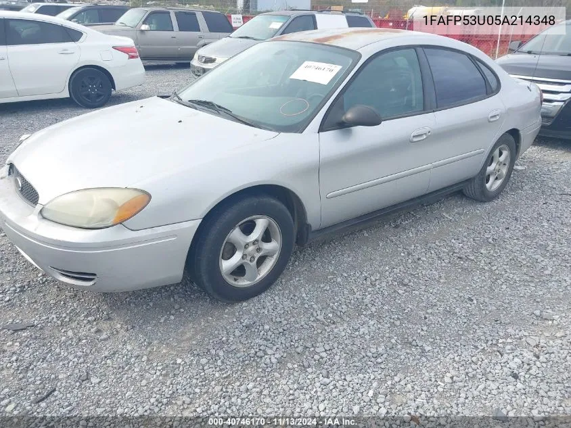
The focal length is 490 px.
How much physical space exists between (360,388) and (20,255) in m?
2.57

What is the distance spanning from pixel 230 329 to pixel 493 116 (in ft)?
9.97

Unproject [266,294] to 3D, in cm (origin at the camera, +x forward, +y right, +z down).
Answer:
(324, -12, 53)

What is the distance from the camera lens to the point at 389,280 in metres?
3.45

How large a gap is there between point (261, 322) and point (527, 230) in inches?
105

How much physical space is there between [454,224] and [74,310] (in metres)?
3.16

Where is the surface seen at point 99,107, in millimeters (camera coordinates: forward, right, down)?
(8283, -3142, -1808)

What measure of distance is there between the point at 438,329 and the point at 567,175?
377 cm

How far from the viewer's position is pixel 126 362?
8.58ft

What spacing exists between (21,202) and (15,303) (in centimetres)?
65

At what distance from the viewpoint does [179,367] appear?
260 cm

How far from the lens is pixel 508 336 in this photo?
9.58 feet

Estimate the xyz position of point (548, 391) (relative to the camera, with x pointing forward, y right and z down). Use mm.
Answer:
(2526, 1357, 915)

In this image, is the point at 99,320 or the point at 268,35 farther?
the point at 268,35

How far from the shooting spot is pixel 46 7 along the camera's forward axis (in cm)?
1384

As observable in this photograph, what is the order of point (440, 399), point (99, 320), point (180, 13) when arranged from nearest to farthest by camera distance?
1. point (440, 399)
2. point (99, 320)
3. point (180, 13)

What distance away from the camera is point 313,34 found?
4.07 m

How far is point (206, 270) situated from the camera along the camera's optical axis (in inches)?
112

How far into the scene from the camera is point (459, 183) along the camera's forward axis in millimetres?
4417

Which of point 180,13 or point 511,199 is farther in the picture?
point 180,13

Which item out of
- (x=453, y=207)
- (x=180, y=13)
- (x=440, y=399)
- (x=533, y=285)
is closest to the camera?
(x=440, y=399)

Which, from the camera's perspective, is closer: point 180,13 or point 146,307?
point 146,307

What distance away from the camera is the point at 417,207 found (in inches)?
162
